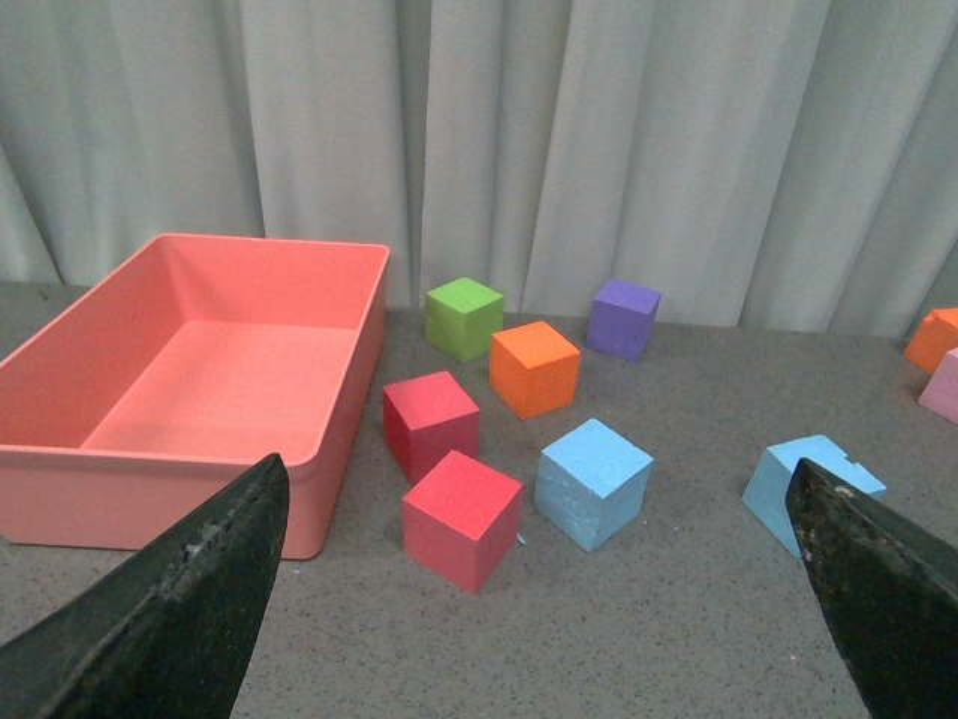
Which way along the image's horizontal axis does the red foam cube at x=430, y=418 need to go to meet the blue block at x=767, y=490? Select left or right.
A. right
B. left
A
Does forward motion of 100 millimeters put the gripper's fingertips on the far side of the point level with the red foam cube at x=430, y=418?
A. Yes
B. No
B
Looking at this image, if the gripper moves 200 millimeters forward, will the fingertips travel beyond the blue block at x=767, y=490?
A. Yes
B. No
B
